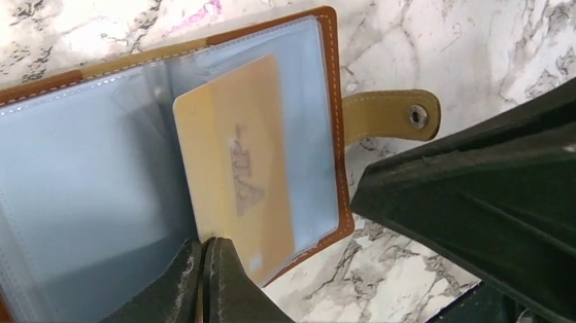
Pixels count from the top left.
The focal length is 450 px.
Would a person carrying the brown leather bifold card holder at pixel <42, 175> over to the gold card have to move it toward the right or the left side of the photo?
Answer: right
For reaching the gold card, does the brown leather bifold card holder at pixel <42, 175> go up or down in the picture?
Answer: up
